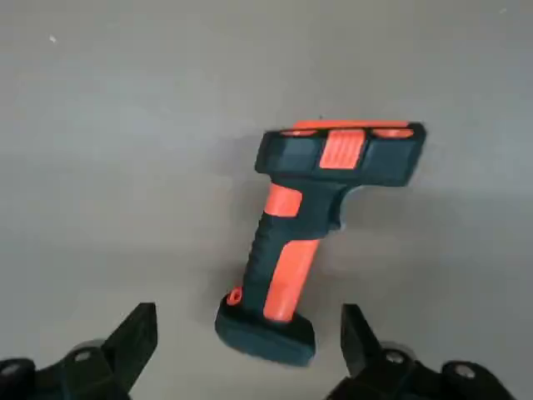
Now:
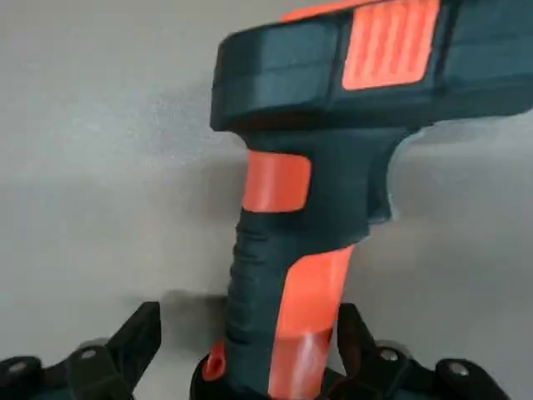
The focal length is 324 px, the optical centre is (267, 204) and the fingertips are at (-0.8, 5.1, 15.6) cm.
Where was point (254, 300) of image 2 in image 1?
[262, 261]
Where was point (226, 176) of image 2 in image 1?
[258, 192]
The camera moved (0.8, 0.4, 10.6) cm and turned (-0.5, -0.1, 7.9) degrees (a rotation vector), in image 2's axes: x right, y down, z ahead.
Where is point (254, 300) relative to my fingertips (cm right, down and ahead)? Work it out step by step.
In image 1: (262, 261)
Lens distortion: small
Corrected for the turn = (262, 261) rotated by (0.5, 0.1, -7.9) degrees = (270, 258)
Disparity in y = 258 - 300 = -42 px
Pixels from centre = 258 - 204 = 54 px
Depth = (focal length * move down - pixels from centre * move ahead) / disparity = (324 * 0.4 - 54 * 10.6) / (-42) = (129.6 - 572.4) / (-42) = -442.8 / (-42) = 10.5 cm
Right of the camera = (x - centre x) * depth / focal length = (254 - 267) * 10.5 / 324 = -0.4 cm
Down from the camera = (y - centre y) * depth / focal length = (300 - 204) * 10.5 / 324 = 3.1 cm
From the fingertips = (right, down, depth) - fingertips = (-0.4, 3.1, 10.5) - (-0.8, 5.1, 15.6) = (0.4, -2.0, -5.1) cm
Would the fingertips close on that exact spot? no
